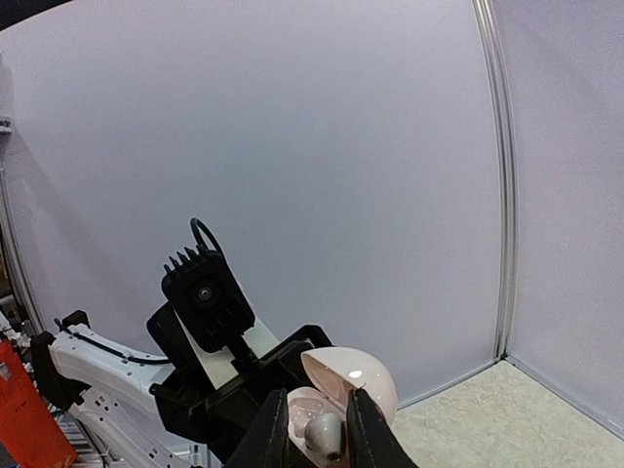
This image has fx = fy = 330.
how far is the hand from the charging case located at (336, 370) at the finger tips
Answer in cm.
1.5 centimeters
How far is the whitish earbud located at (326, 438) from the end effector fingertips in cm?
1.2 centimeters
